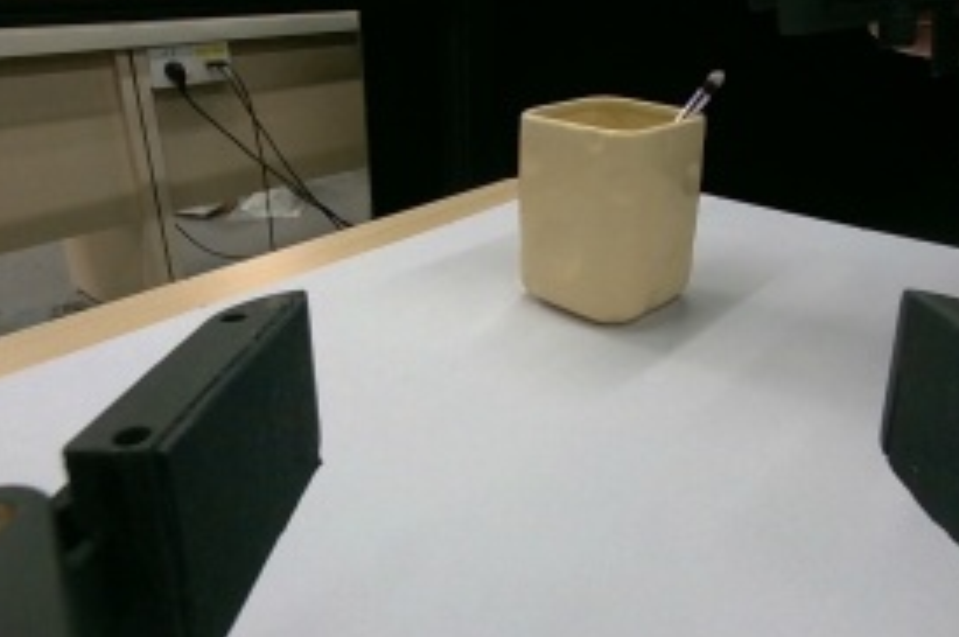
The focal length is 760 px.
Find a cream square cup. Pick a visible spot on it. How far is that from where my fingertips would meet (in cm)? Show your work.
Where the fingertips would meet: pixel (606, 330), depth ≈ 11.4 cm
Cream square cup: pixel (607, 152), depth ≈ 37.9 cm
Forward = object depth - fingertip depth = 37.9 - 11.4 = 26.5 cm
Right of the fingertips ≈ 2.3 cm
Down from the fingertips ≈ -7.1 cm
Straight-line distance = √(forward² + right² + down²) = √(26.5² + 2.3² + (-7.1)²) = 27.5 cm
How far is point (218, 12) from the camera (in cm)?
106.4
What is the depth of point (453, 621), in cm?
23.4
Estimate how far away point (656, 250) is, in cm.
40.6
